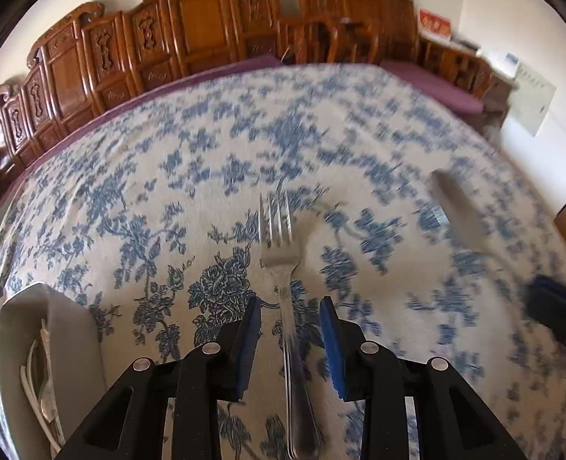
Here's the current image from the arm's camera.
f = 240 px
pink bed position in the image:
not in this picture
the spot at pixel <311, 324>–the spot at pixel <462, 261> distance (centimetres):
13
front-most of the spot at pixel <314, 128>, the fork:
fork
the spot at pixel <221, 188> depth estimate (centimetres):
20
